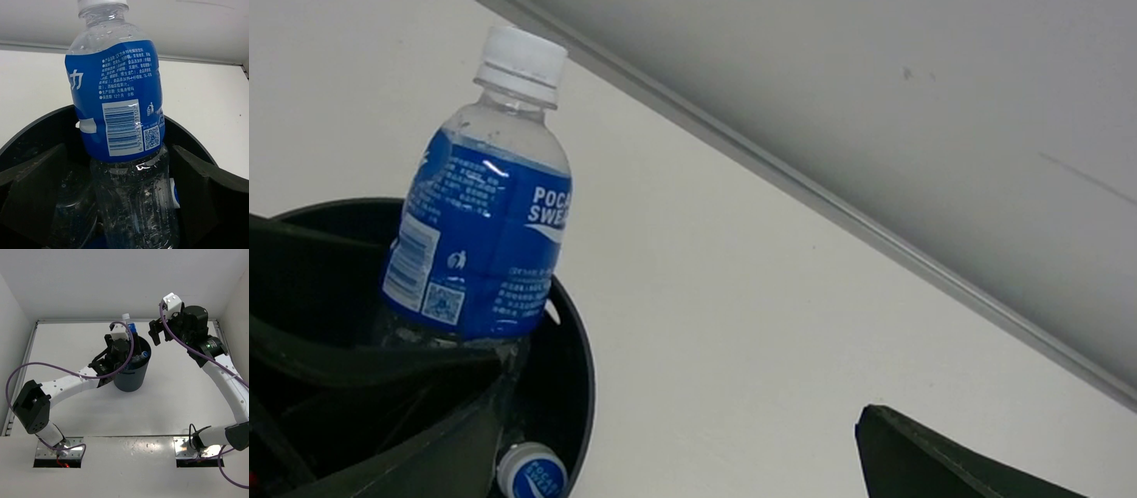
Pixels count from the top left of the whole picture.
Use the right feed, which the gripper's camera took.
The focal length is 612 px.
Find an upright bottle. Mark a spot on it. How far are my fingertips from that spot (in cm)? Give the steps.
Where the fingertips would meet: at (675, 419), depth ≈ 14.9 cm
Upright bottle: at (482, 246), depth ≈ 22.3 cm
Ahead = object depth - fingertip depth = 22.3 - 14.9 = 7.4 cm
Right of the fingertips ≈ -7.2 cm
Down from the fingertips ≈ -5.2 cm
Total distance = √(ahead² + right² + down²) = √(7.4² + (-7.2)² + (-5.2)²) = 11.6 cm
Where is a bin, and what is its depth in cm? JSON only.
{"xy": [574, 370], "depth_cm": 28.7}
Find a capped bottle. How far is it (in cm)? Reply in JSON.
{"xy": [533, 478], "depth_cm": 28.5}
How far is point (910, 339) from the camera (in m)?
0.59
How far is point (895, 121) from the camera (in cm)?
56.1
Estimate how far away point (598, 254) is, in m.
0.56
